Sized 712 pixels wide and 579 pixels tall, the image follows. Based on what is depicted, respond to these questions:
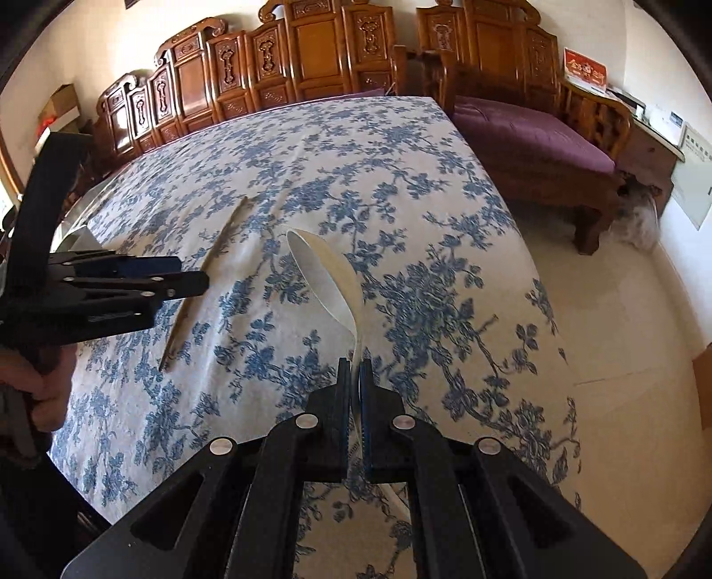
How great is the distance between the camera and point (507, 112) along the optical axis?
699 millimetres

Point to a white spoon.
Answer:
(321,272)

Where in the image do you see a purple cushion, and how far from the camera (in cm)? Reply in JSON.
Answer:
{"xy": [530, 129], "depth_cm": 58.0}

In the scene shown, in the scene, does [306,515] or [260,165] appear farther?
[260,165]

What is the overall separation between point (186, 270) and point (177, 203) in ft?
0.569

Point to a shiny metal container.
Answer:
(76, 241)

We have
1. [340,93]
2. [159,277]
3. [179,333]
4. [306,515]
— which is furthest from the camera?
[340,93]

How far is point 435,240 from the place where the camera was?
0.208 m

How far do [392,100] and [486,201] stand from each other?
1.439 ft

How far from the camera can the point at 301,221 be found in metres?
0.242

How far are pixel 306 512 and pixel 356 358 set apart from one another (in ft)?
0.286

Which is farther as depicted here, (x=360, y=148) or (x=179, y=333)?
(x=360, y=148)

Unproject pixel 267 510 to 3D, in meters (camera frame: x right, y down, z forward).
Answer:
(-0.019, 0.045, 0.044)

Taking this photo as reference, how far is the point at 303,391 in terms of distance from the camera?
14.9cm

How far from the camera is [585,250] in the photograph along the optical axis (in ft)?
2.680

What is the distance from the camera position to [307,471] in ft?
0.213

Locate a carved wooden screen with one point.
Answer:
[285, 58]

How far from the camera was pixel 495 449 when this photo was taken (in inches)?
2.46

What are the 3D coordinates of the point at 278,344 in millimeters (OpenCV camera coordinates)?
(-49, 28, 169)

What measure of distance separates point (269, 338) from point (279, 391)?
3.8 cm

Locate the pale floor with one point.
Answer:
(623, 321)

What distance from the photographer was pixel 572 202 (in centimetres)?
66.6
